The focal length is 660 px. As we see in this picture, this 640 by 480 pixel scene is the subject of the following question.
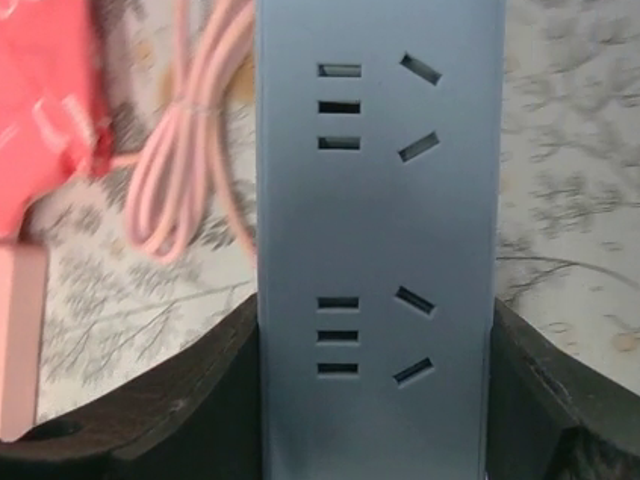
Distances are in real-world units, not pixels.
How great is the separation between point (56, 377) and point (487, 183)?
14.85 inches

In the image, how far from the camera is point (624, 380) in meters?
0.272

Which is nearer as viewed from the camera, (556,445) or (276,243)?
(556,445)

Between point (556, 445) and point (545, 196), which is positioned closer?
point (556, 445)

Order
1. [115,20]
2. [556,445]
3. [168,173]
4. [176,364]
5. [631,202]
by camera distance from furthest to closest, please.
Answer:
[115,20] > [168,173] > [631,202] > [176,364] > [556,445]

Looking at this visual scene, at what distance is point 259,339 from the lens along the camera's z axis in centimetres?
12.0

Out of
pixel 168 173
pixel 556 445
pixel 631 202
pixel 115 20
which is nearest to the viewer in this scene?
pixel 556 445

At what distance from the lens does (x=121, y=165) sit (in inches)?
15.12

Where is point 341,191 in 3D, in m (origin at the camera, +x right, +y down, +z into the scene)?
(0.004, -0.009, 0.115)

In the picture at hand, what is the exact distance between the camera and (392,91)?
11.1 centimetres

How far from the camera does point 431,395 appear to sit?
12.1cm

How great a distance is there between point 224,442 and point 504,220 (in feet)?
0.729

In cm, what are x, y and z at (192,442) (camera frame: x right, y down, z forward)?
(-1.5, 2.4, 8.1)

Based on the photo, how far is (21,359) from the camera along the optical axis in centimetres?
41.4

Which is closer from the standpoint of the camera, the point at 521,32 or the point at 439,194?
the point at 439,194

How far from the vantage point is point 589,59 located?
0.271 metres

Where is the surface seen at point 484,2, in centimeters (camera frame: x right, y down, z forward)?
(2.8, -4.0, 10.7)

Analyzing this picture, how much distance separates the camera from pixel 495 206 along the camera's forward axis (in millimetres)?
114

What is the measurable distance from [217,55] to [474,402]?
0.242 meters

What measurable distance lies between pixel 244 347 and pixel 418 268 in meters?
0.033

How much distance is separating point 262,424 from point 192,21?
0.293 metres

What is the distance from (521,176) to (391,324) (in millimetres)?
191

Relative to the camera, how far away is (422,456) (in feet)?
0.402
